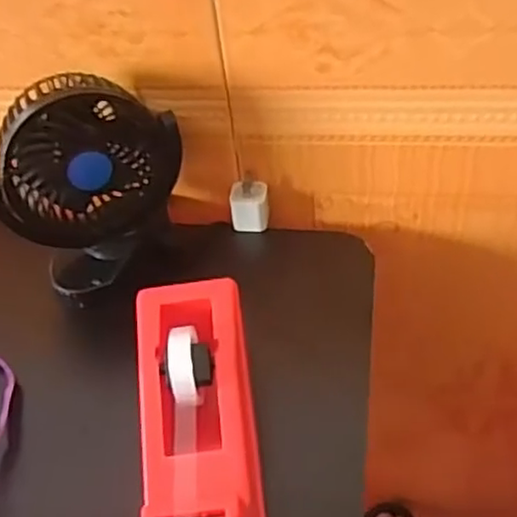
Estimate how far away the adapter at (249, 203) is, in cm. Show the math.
Edge pixels: (249, 176), (249, 233)
Real size ≈ 4.3 cm
Size in the image = 233 − 176 = 57 px
Focal length ≈ 660 px
Distance = focal length × real size ÷ size in the image = 660 × 4.3 ÷ 57 = 49.8 cm
